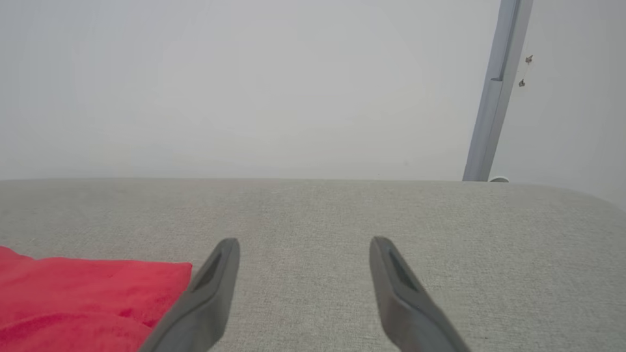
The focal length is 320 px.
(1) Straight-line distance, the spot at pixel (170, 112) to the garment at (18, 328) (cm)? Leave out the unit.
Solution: 45.5
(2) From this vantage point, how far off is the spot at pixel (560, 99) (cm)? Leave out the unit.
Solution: 54.0
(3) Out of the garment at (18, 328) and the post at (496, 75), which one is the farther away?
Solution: post
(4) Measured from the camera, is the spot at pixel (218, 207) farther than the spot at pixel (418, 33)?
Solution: no
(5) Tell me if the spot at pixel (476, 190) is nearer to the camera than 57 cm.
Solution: yes
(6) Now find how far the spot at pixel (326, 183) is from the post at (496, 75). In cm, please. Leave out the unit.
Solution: 33.8
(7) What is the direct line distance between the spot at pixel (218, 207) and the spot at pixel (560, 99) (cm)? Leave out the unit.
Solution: 56.7
